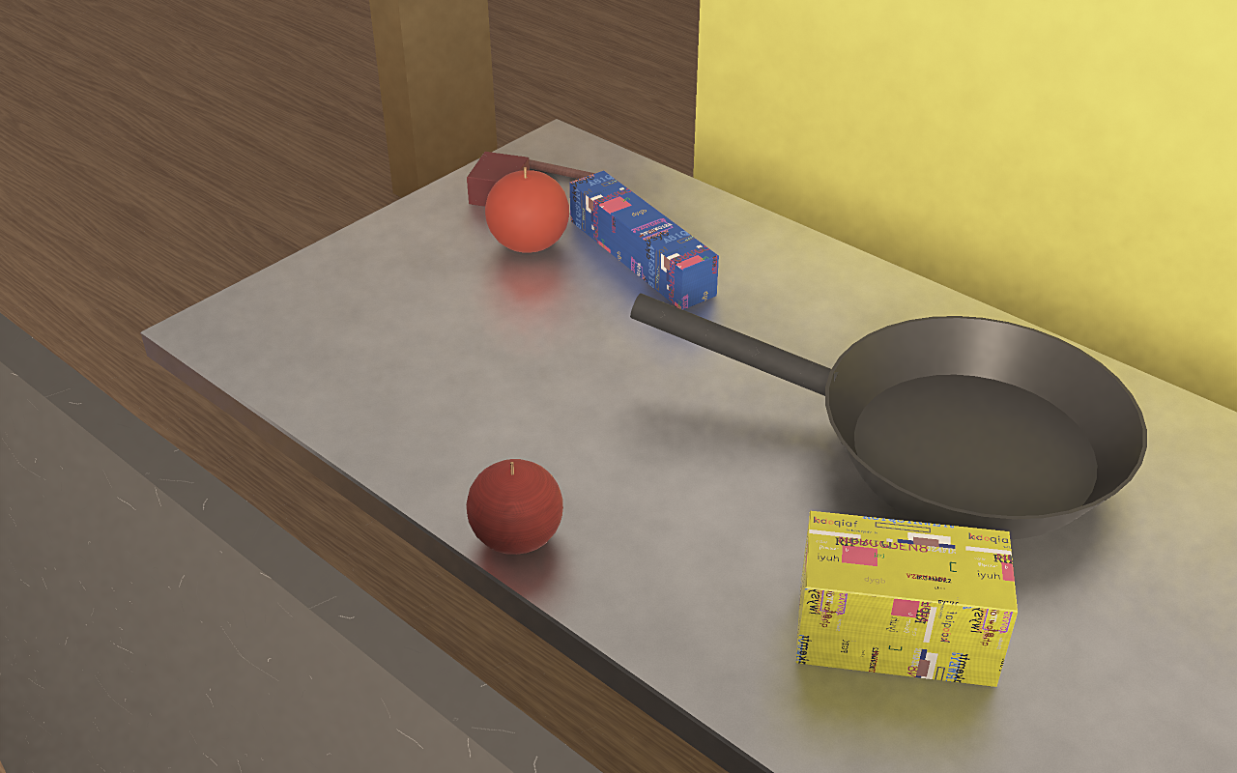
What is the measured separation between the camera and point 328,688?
0.536 metres

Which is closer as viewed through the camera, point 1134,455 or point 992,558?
point 992,558

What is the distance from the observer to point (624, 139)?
279.8 cm

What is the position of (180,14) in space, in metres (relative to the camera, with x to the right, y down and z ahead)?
(-1.089, -0.924, 3.298)

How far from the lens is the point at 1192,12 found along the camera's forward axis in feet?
3.986

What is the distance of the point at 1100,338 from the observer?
144.9 centimetres

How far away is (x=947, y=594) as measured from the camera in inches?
32.54

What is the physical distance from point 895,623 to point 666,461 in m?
0.255

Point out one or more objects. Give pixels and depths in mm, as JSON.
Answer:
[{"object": "box", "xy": [644, 240], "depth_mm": 1198}]

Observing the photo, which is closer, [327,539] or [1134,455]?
[1134,455]

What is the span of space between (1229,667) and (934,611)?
21.7 centimetres

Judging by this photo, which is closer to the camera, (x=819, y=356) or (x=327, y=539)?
(x=819, y=356)

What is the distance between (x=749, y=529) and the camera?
0.975 meters

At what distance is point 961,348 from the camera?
1107 millimetres

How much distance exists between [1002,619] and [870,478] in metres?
0.181

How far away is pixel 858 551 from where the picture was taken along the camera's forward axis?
2.807ft

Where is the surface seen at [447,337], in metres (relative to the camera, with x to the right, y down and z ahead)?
(-0.149, -0.043, 1.158)

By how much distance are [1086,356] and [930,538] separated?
0.953 feet
